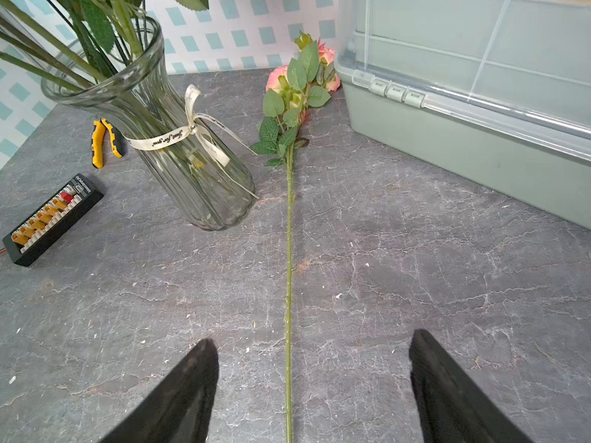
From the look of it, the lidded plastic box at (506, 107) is 22.0 cm from the camera.
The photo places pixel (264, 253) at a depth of 34.0 cm.
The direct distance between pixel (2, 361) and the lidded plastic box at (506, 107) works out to 64.0 cm.
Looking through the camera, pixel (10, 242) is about 43.1 cm away.
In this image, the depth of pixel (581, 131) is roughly 19.3 cm.
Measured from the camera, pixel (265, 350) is 28.8 cm away.
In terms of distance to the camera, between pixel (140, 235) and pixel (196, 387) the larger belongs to pixel (140, 235).
